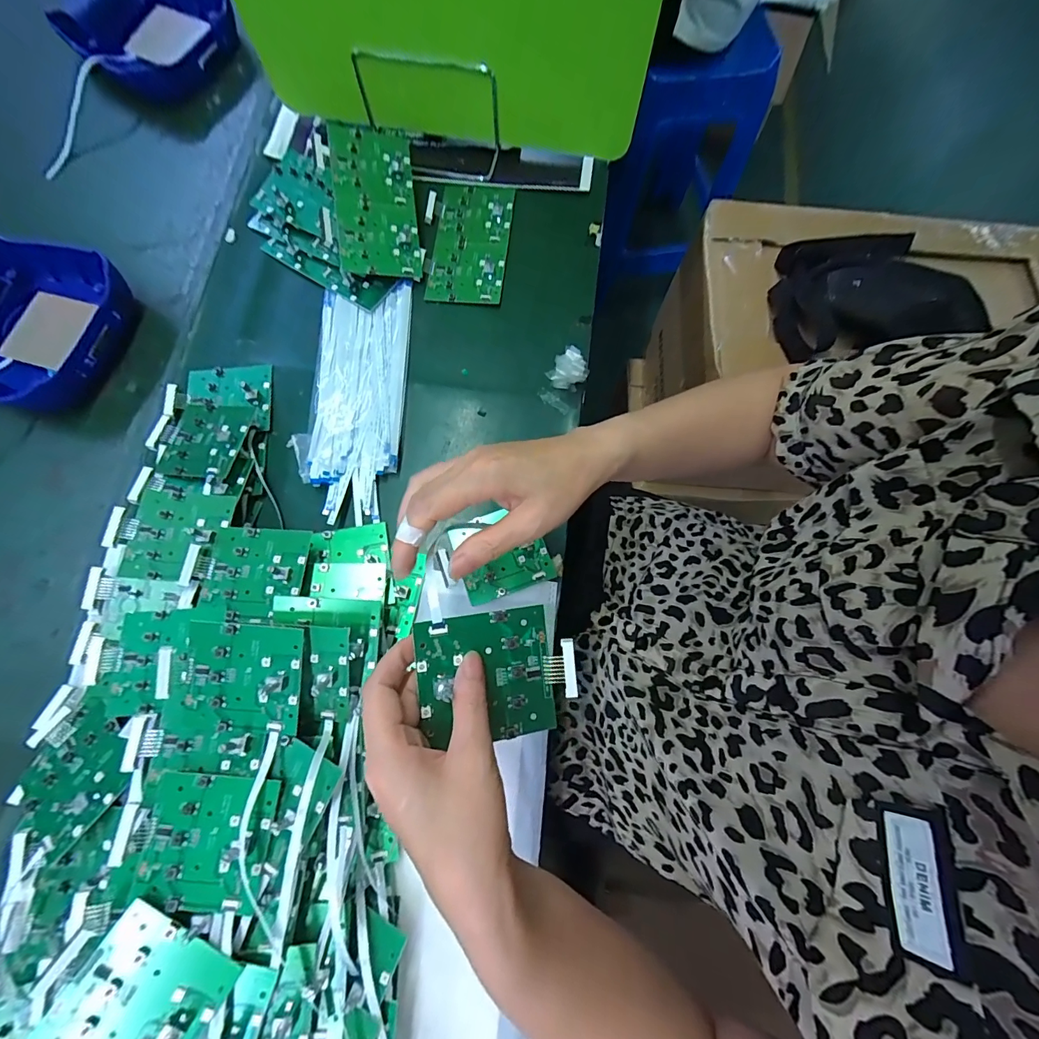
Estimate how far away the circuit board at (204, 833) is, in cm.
28.2
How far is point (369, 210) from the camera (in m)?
0.45
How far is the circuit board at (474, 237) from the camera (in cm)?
47.4
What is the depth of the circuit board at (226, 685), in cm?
30.5
